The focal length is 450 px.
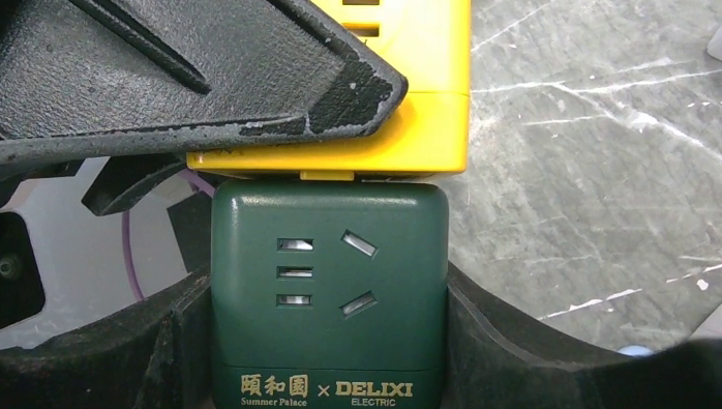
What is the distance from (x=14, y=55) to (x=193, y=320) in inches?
2.44

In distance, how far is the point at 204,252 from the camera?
0.413 metres

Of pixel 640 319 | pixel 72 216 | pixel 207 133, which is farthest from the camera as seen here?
pixel 72 216

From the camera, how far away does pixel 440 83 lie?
9.2 centimetres

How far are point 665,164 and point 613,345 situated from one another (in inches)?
5.31

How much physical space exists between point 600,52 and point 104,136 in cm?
35.3

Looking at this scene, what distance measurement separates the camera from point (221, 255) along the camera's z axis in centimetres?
10.3

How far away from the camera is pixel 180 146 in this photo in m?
0.083

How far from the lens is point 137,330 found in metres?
0.078

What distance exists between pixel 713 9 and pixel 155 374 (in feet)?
1.330

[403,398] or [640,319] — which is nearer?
[403,398]

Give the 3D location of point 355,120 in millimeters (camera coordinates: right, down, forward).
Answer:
(-1, -15, 82)

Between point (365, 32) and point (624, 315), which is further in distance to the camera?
point (624, 315)

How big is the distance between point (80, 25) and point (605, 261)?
0.347 metres

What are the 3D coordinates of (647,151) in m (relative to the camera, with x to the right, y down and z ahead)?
(0.205, -0.038, 0.324)

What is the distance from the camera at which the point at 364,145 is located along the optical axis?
94mm

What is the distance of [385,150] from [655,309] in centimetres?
31.6

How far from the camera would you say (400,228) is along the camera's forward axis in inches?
3.98

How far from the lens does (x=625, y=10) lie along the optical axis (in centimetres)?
33.0

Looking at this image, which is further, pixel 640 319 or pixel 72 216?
pixel 72 216

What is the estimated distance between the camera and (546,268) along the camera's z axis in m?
0.340

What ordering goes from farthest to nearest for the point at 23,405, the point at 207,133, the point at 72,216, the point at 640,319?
the point at 72,216, the point at 640,319, the point at 207,133, the point at 23,405

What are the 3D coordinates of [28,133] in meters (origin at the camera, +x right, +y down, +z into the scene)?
(-0.064, -0.014, 0.084)
